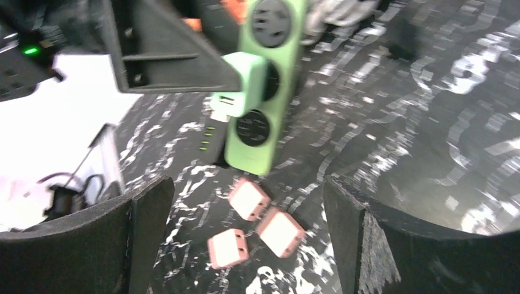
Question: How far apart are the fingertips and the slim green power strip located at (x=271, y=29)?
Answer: 12.4 cm

